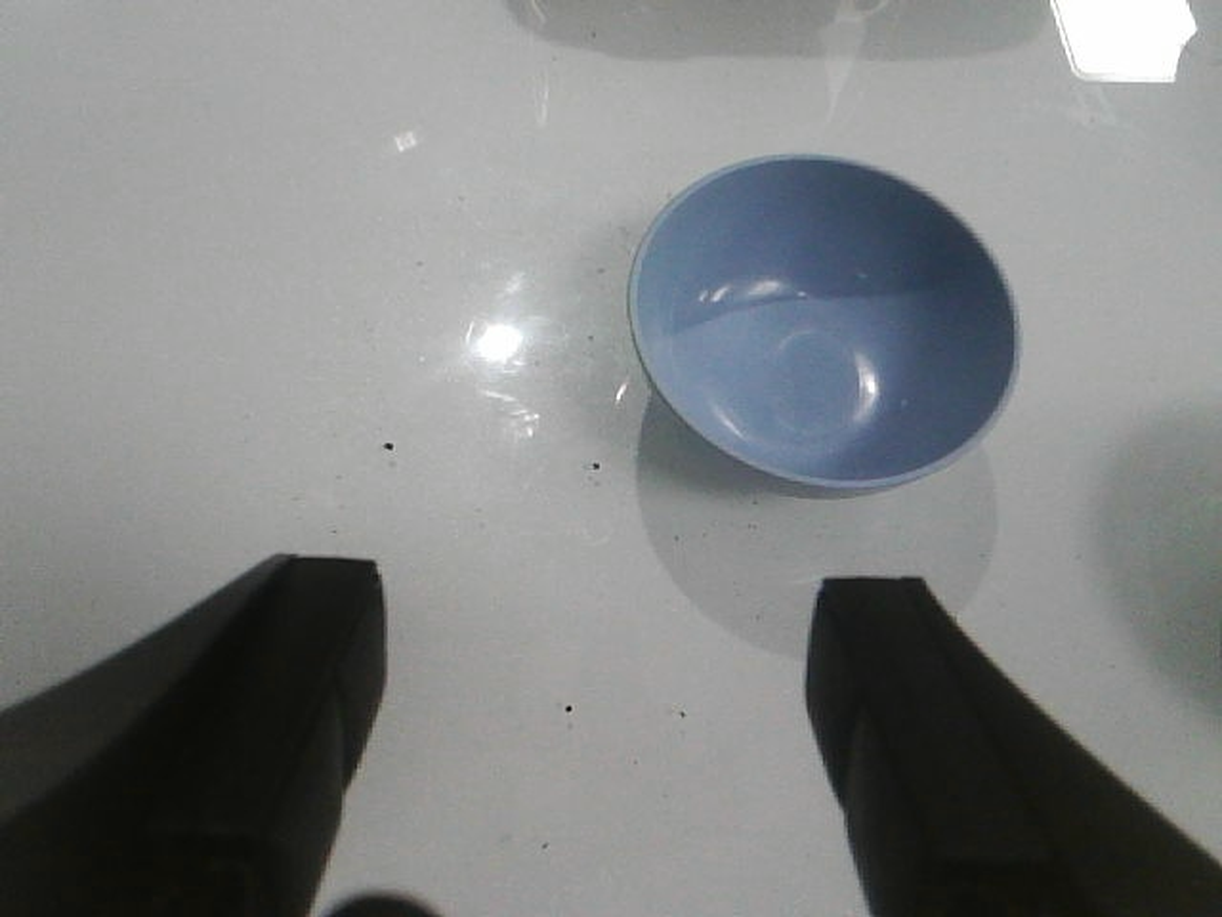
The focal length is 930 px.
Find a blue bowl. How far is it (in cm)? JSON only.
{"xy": [825, 325], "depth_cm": 37.8}
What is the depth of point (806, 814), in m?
0.305
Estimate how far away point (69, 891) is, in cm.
6.6
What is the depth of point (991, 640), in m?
0.331
